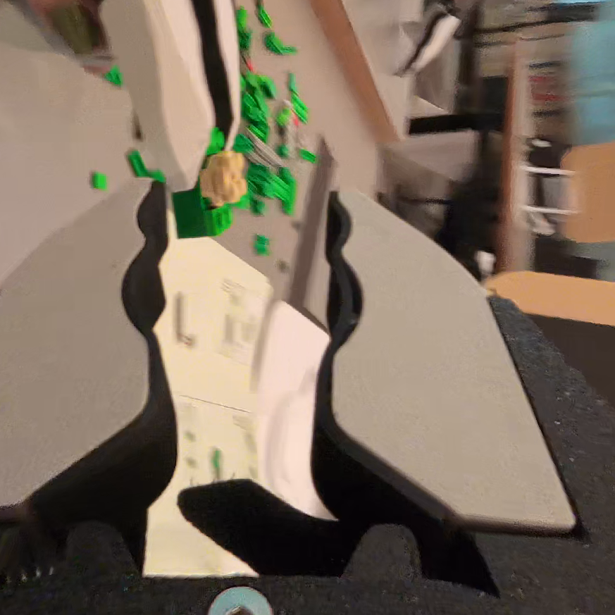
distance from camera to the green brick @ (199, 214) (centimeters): 16
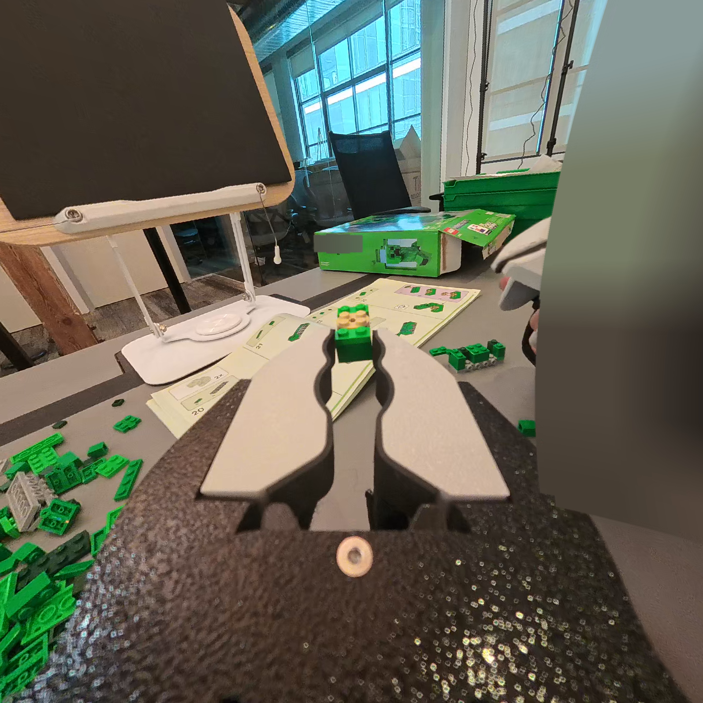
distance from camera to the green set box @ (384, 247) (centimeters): 52
